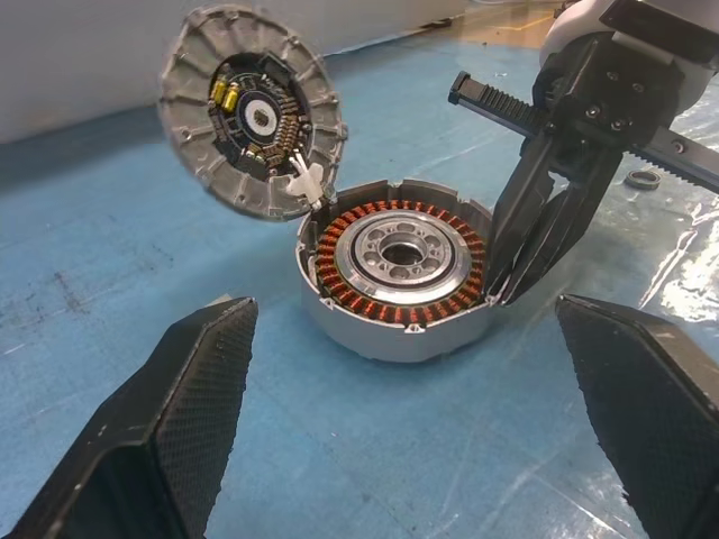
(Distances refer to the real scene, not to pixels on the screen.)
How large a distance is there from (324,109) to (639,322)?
6.34 inches

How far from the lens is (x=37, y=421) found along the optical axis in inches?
7.03

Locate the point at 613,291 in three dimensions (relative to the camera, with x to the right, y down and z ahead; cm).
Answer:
(11.8, 0.8, 20.5)

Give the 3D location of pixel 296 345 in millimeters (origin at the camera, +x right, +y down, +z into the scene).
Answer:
(-29, 32, 197)

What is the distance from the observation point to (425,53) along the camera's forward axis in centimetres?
62.4

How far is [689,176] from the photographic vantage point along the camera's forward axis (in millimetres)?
162

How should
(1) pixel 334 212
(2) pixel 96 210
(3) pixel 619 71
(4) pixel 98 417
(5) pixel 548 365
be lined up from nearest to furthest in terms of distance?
(4) pixel 98 417 → (3) pixel 619 71 → (5) pixel 548 365 → (1) pixel 334 212 → (2) pixel 96 210

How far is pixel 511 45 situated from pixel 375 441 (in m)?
0.640

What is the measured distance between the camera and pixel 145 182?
1.169 feet

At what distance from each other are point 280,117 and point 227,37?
36mm

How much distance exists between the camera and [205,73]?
16.8cm

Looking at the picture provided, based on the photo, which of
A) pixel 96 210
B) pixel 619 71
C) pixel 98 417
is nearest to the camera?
pixel 98 417

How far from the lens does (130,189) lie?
349 millimetres

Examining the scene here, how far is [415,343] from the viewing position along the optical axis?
167mm

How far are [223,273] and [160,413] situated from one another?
192 mm

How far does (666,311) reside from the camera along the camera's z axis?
0.629 ft

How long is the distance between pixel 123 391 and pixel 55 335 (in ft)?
0.638

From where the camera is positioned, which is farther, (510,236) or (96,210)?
(96,210)

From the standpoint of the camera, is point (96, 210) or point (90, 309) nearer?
point (90, 309)

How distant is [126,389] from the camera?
6.6 centimetres

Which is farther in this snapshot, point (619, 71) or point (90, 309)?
point (90, 309)

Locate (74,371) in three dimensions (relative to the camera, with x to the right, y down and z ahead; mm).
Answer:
(-130, 44, 199)

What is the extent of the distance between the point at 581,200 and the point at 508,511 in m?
0.110
